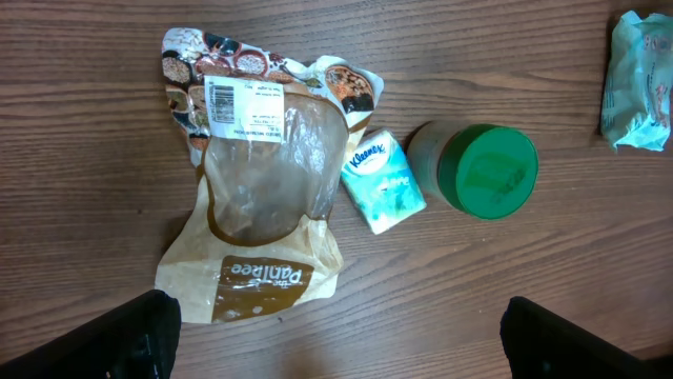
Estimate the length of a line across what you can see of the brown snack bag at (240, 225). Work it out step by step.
Real size ≈ 20.6 cm
Opposite edges: (222, 321), (275, 53)
Size in the image = √((275 − 222)² + (321 − 53)²) = 273 px
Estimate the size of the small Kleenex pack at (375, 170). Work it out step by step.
Real size ≈ 7.2 cm
Opposite edges: (361, 144), (402, 220)
Size in the image = √((402 − 361)² + (220 − 144)²) = 86 px
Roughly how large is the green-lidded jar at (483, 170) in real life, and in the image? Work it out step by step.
Real size ≈ 9.4 cm
Opposite edges: (409, 160), (535, 178)
Size in the image = √((535 − 409)² + (178 − 160)²) = 127 px
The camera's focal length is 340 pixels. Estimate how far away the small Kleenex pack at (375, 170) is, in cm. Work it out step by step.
Distance from the camera = focal length × real size ÷ size in the image = 340 × 7.2 ÷ 86 = 28.5 cm
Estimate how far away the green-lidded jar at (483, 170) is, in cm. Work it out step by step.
Distance from the camera = focal length × real size ÷ size in the image = 340 × 9.4 ÷ 127 = 25.2 cm
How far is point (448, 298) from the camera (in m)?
0.36
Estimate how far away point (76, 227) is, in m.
0.26
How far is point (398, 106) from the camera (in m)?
0.29
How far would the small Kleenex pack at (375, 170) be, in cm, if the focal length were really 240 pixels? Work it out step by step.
Distance from the camera = focal length × real size ÷ size in the image = 240 × 7.2 ÷ 86 = 20.1 cm
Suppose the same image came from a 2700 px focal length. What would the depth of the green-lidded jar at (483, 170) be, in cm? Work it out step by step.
Distance from the camera = focal length × real size ÷ size in the image = 2700 × 9.4 ÷ 127 = 199.8 cm
